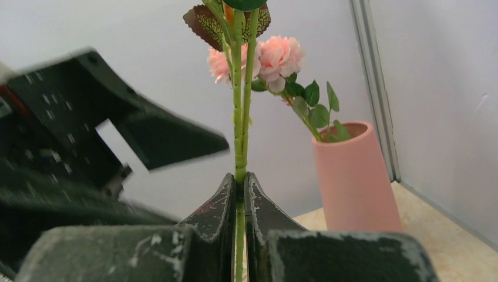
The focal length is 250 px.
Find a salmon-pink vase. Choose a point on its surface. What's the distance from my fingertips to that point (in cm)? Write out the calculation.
Where the fingertips would meet: pixel (242, 177), depth: about 14.9 cm
Salmon-pink vase: pixel (360, 208), depth: about 35.6 cm
Ahead = object depth - fingertip depth = 35.6 - 14.9 = 20.7 cm
Right of the fingertips: about 16.0 cm
Down from the fingertips: about 7.2 cm
Distance = sqrt(ahead^2 + right^2 + down^2) = sqrt(20.7^2 + 16.0^2 + 7.2^2) = 27.1 cm
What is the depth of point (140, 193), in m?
0.671
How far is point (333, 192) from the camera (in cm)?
37.0
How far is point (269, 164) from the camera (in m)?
0.671
